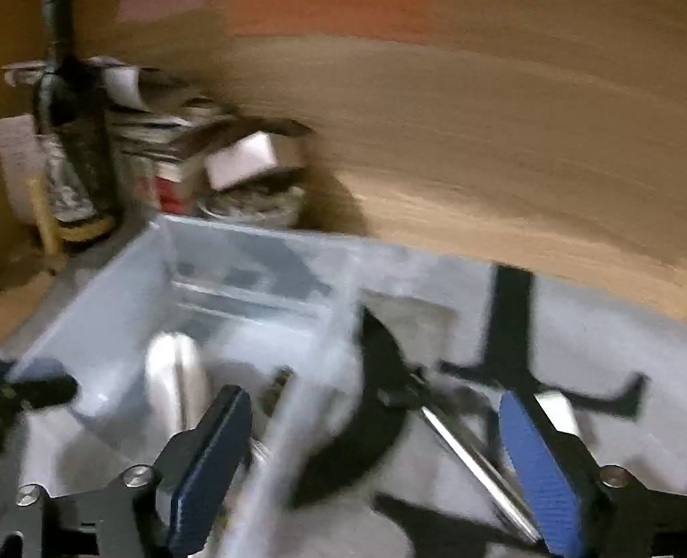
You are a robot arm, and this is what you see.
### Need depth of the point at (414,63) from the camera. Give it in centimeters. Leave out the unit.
33.8

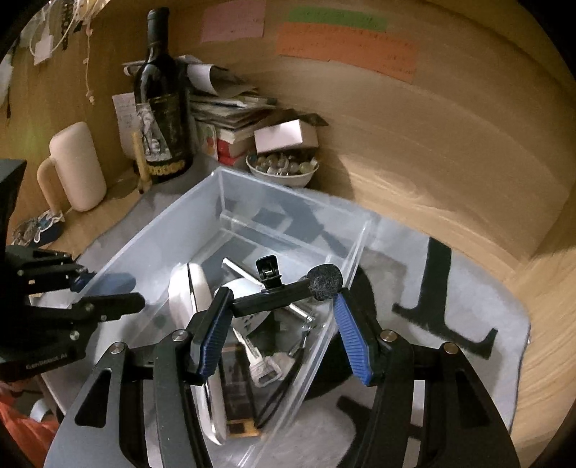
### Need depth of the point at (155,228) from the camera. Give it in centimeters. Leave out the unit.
16.4

